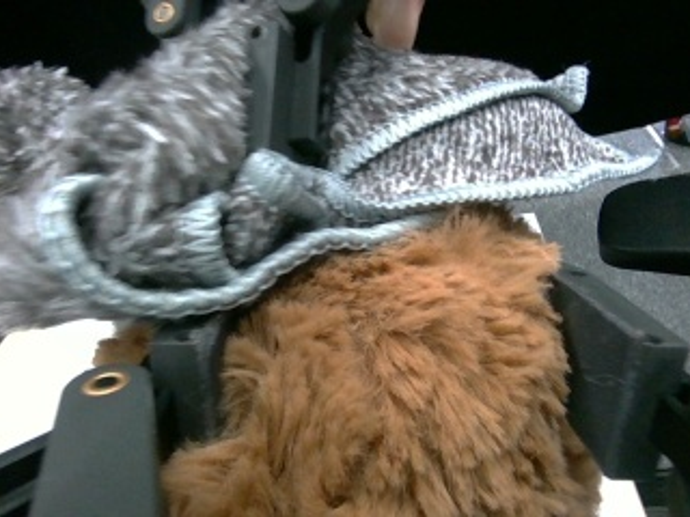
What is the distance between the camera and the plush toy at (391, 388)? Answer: 3.3 in
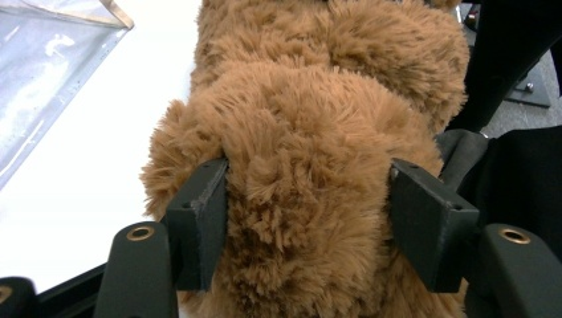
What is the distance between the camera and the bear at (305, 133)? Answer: 3.5 in
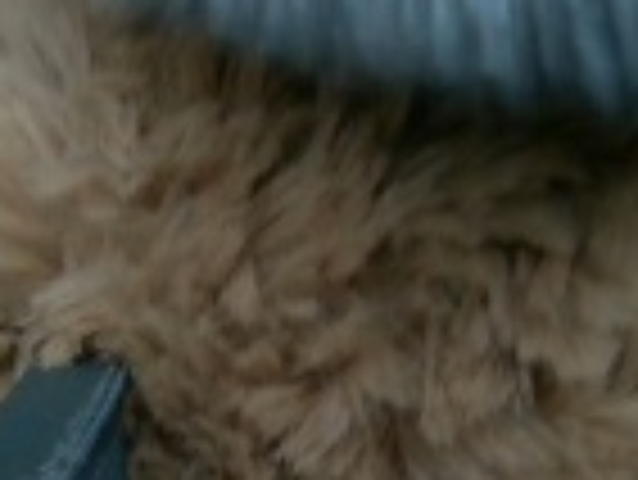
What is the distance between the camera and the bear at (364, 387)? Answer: 3.1 in
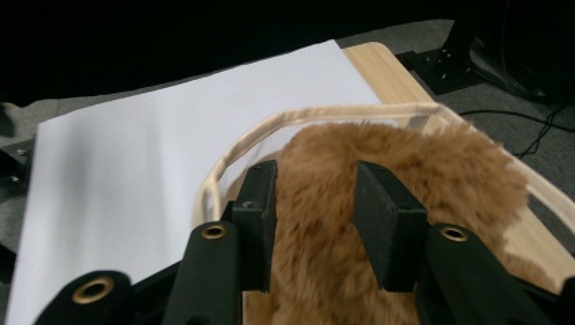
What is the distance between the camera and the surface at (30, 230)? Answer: 14.0 in
